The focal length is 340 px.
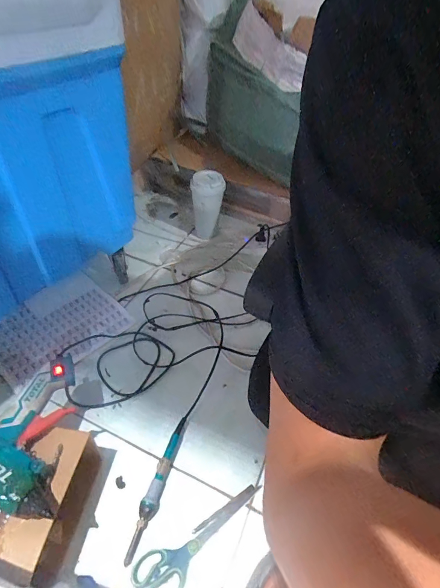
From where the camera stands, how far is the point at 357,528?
5.33 inches

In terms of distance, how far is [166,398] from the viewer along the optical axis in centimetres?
61.7

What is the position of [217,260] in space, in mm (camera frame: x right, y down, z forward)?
(-5, -86, 866)

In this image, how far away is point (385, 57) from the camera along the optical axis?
225 millimetres

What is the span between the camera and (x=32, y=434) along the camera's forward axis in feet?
1.470

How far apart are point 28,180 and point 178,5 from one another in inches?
29.99

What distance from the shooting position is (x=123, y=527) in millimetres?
483

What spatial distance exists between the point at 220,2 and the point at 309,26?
454 mm

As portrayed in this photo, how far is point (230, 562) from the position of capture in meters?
0.464

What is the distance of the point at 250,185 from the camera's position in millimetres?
879

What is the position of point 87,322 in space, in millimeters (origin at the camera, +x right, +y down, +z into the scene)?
(-283, 60, 718)

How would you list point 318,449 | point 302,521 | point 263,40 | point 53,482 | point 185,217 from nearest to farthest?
point 302,521, point 318,449, point 53,482, point 263,40, point 185,217

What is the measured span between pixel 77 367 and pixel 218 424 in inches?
11.37

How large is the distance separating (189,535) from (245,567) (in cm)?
8.6

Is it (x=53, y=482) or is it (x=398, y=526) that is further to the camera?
(x=53, y=482)

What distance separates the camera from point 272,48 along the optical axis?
0.749m

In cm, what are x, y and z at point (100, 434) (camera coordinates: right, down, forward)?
(-20.2, 23.7, 57.0)

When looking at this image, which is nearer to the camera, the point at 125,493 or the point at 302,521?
the point at 302,521

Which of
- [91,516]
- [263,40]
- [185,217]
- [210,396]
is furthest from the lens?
[185,217]

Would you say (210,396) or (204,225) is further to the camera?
(204,225)

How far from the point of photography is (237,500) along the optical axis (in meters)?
0.513

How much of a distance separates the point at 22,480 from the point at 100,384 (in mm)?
241

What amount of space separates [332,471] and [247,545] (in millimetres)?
415
